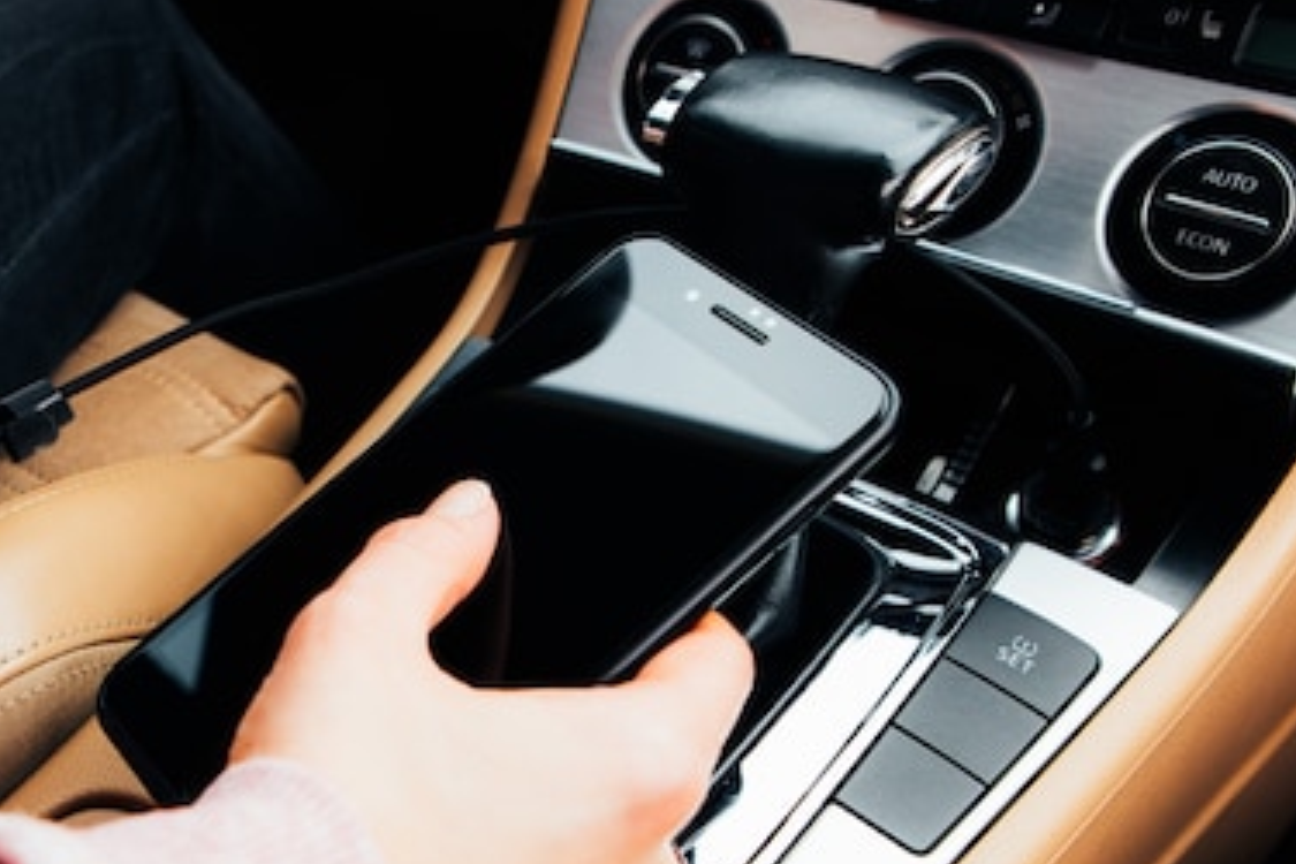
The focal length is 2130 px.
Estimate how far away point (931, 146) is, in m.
0.33
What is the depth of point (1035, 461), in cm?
37.6
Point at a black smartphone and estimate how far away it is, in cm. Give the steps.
Position in the image: (582, 492)
Opposite edges: (105, 720), (851, 354)
Span in the image = √((851 − 105)² + (720 − 354)²) = 831 px
Real span ≈ 12.8 cm
Depth = focal length × real span ÷ span in the image = 2130 × 12.8 ÷ 831 = 32.8 cm
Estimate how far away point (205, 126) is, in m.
0.48
